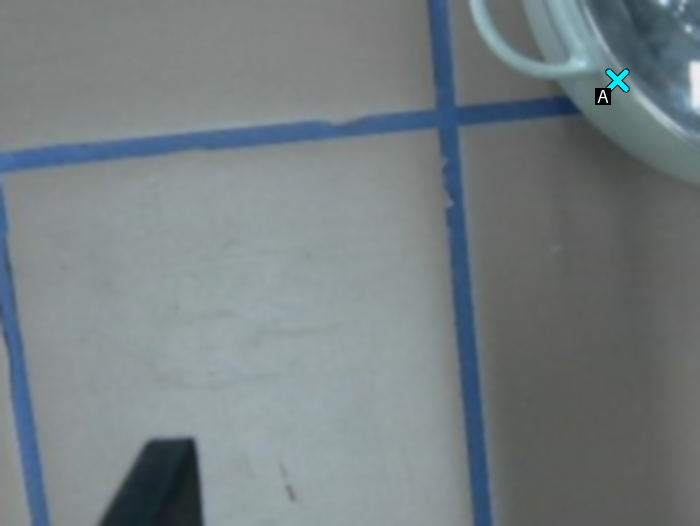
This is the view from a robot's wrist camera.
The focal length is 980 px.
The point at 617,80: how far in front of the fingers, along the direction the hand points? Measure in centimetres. 21.5 cm
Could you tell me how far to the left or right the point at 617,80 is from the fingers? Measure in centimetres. right 5.5 cm
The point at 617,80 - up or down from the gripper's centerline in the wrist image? up
